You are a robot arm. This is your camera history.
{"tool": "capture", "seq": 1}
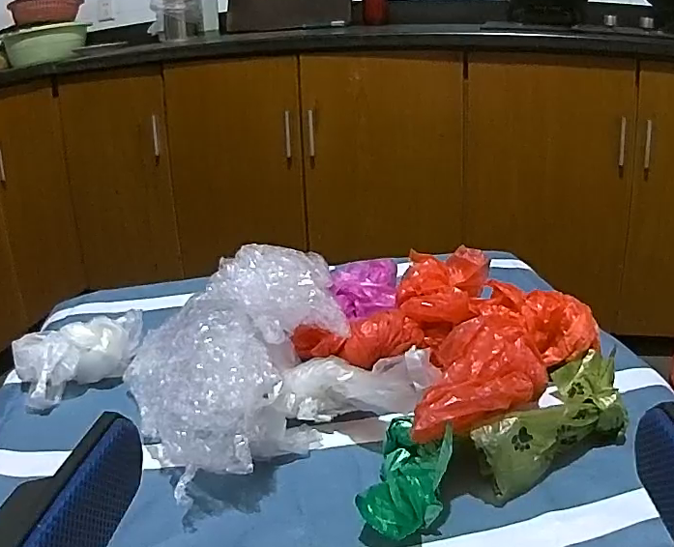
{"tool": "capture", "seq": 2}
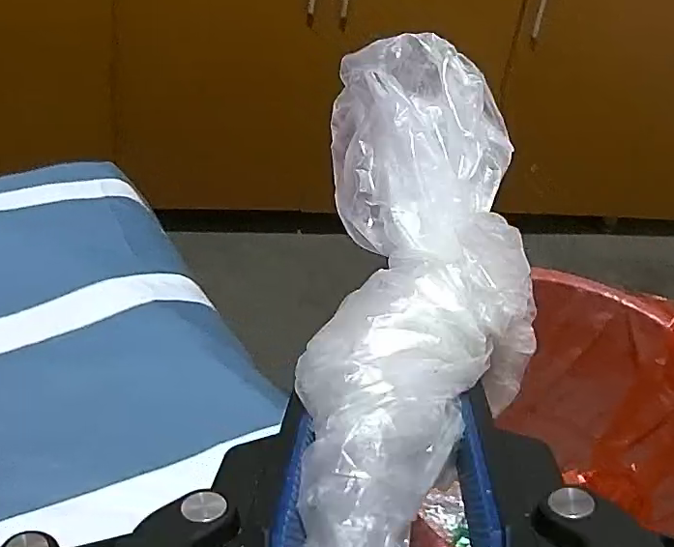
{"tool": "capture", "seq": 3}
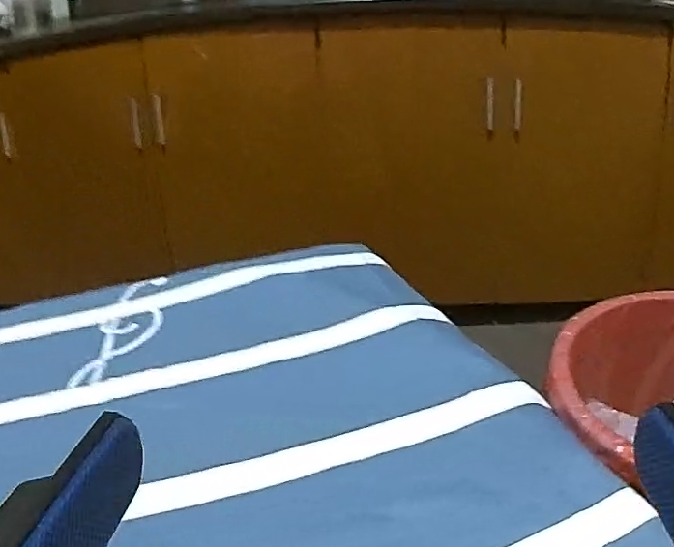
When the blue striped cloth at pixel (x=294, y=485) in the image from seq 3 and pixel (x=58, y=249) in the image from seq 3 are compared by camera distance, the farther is pixel (x=58, y=249) in the image from seq 3.
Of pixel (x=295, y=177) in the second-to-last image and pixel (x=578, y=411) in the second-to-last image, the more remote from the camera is pixel (x=295, y=177) in the second-to-last image.
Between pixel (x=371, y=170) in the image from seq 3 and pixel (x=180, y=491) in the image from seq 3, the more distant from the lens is pixel (x=371, y=170) in the image from seq 3.
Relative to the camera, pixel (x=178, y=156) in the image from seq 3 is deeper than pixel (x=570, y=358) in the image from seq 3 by 81.8 centimeters.
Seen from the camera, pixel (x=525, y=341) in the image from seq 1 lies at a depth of 38.8 centimeters.
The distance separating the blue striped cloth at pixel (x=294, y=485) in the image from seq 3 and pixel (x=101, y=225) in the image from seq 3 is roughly 116.3 centimeters.
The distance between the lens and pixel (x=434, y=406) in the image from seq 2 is 10.6 centimeters.
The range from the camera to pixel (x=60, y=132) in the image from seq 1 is 155.8 centimeters.
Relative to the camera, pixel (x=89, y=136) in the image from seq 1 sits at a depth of 154.2 centimeters.
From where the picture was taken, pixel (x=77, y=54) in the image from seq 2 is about 94.8 centimeters away.
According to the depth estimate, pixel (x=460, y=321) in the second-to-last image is 11.4 centimeters from the camera.
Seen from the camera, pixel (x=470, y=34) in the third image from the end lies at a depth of 116.1 centimeters.
